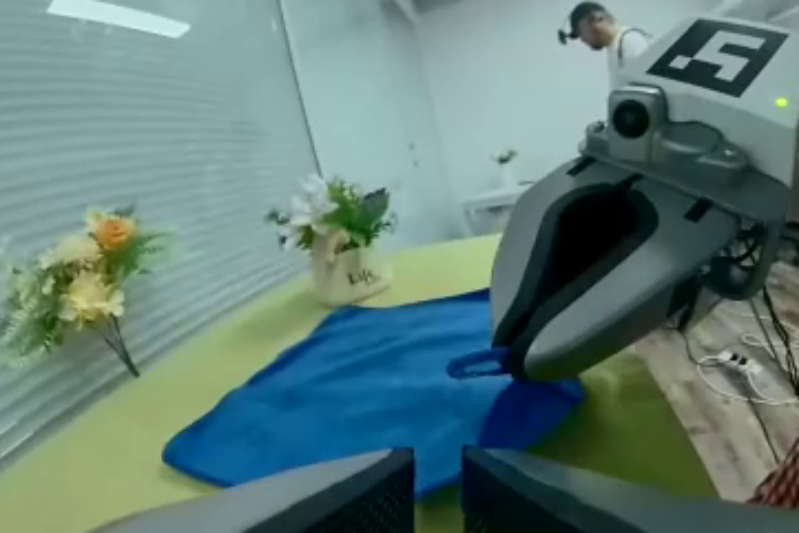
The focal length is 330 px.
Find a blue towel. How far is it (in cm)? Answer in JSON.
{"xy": [366, 383], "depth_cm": 25.8}
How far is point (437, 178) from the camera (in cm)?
247.7
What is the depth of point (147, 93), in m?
0.43
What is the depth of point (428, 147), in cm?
238.1
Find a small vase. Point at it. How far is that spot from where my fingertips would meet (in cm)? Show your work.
Where the fingertips would meet: at (456, 437), depth: about 11.0 cm
Small vase: at (346, 277), depth: about 48.3 cm
Forward = object depth - fingertip depth = 48.3 - 11.0 = 37.3 cm
Right of the fingertips: about -13.6 cm
Down from the fingertips: about -6.2 cm
Total distance = sqrt(forward^2 + right^2 + down^2) = sqrt(37.3^2 + (-13.6)^2 + (-6.2)^2) = 40.2 cm
